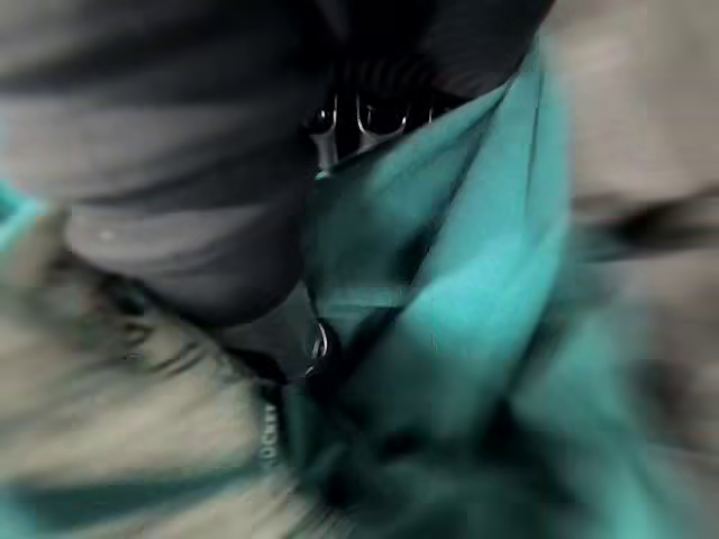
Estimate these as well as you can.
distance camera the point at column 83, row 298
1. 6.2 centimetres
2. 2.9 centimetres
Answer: 1.
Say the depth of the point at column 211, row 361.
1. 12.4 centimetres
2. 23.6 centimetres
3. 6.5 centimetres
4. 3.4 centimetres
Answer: 3.
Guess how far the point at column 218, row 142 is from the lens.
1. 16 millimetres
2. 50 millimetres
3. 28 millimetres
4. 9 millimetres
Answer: 2.
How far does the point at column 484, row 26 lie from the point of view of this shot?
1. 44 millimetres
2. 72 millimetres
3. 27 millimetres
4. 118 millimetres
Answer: 2.
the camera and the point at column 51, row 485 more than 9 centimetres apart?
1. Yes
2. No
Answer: 2.
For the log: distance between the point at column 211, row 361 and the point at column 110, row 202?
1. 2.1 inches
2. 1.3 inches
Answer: 2.
